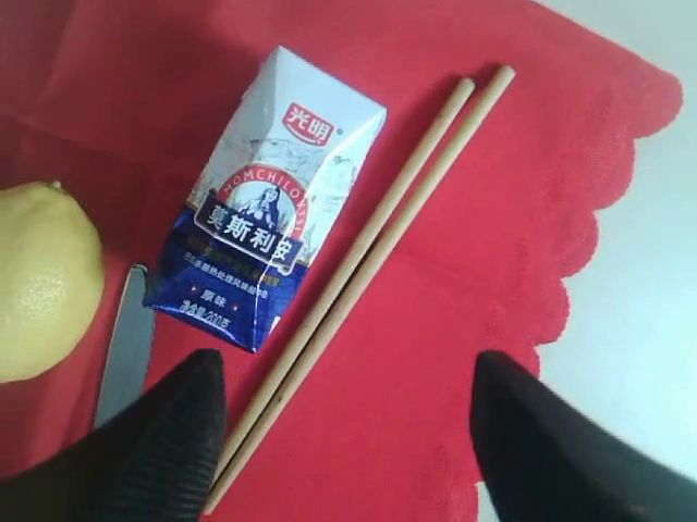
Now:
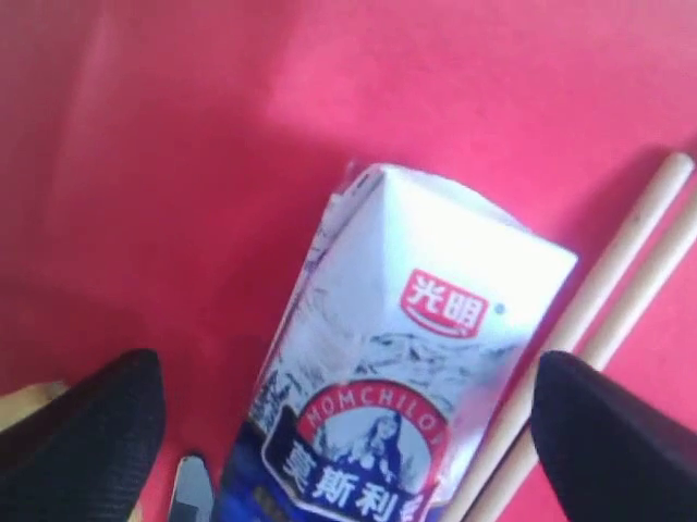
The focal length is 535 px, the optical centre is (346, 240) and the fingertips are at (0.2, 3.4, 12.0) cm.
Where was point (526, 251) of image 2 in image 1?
[356, 101]
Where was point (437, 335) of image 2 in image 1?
[303, 142]
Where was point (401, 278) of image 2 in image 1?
[284, 107]
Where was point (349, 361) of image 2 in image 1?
[251, 154]
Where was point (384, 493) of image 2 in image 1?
[268, 234]
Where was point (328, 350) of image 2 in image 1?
[239, 152]
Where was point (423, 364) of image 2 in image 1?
[294, 159]
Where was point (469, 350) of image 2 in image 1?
[321, 153]
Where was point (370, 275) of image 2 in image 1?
[266, 104]
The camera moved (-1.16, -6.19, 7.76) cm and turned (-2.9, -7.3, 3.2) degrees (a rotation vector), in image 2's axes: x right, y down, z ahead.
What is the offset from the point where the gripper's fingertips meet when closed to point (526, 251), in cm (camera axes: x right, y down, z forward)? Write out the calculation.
In image 1: (356, 101)
Lens distortion: small
Corrected for the turn = (356, 101) rotated by (2.9, 7.3, -3.2) degrees = (417, 68)
Shift in y = 68 - 251 = -183 px
Pixels from centre = 68 - 240 = -172 px
Depth = (focal length * move down - pixels from centre * move ahead) / shift = (535 * (-6.19) - (-172) * 7.76) / (-183) = (-3311.65 - (-1334.72)) / (-183) = -1976.93 / (-183) = 10.8 cm
Right of the camera = (x - centre x) * depth / focal length = (526 - 346) * 10.8 / 535 = 3.6 cm
Down from the camera = (y - centre y) * depth / focal length = (251 - 240) * 10.8 / 535 = 0.2 cm
Offset = (right, down, depth) - fingertips = (3.6, 0.2, 10.8) - (0.2, 3.4, 12.0) = (3.4, -3.2, -1.2) cm
Would the fingertips close on that exact spot? no
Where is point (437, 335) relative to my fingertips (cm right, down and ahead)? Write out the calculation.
In image 1: (303, 142)
Lens distortion: small
Corrected for the turn = (303, 142) rotated by (2.9, 7.3, -3.2) degrees = (365, 115)
Shift in y = 115 - 335 = -220 px
Pixels from centre = 115 - 240 = -125 px
Depth = (focal length * move down - pixels from centre * move ahead) / shift = (535 * (-6.19) - (-125) * 7.76) / (-220) = (-3311.65 - (-970)) / (-220) = -2341.65 / (-220) = 10.6 cm
Right of the camera = (x - centre x) * depth / focal length = (437 - 346) * 10.6 / 535 = 1.8 cm
Down from the camera = (y - centre y) * depth / focal length = (335 - 240) * 10.6 / 535 = 1.9 cm
Offset = (right, down, depth) - fingertips = (1.8, 1.9, 10.6) - (0.2, 3.4, 12.0) = (1.6, -1.5, -1.4) cm
Would the fingertips close on that exact spot? no
